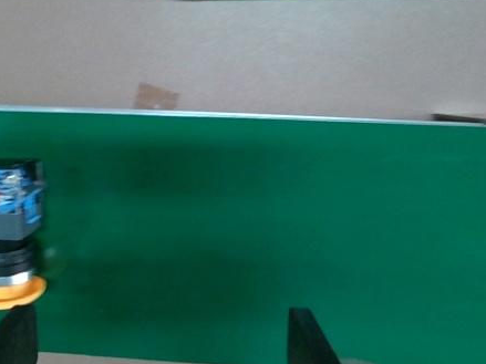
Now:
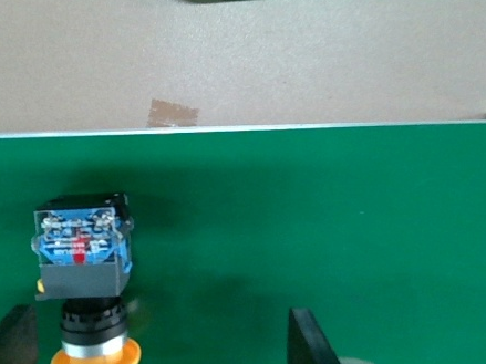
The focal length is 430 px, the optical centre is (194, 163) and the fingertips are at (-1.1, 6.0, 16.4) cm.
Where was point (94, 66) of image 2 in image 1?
[90, 51]
